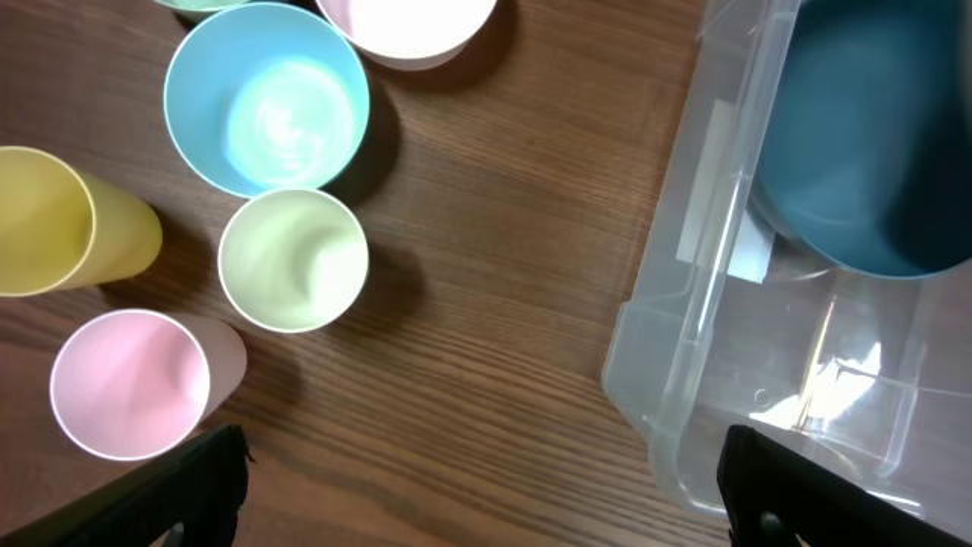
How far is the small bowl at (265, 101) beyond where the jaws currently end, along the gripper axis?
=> Approx. 28.4 centimeters.
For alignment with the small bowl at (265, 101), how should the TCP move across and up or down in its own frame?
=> 15.2 centimeters to the left, then 3.1 centimeters up.
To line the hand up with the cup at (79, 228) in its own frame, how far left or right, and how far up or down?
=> 27.1 centimeters to the left, then 4.3 centimeters down.
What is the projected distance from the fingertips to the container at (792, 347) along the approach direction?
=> Approx. 23.6 centimeters.
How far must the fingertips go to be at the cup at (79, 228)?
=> Approx. 36.0 centimeters.
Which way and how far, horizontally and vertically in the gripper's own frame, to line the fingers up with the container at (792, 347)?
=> 22.9 centimeters to the right, then 13.8 centimeters down.
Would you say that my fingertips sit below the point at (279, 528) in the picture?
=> No.
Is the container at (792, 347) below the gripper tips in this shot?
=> No.
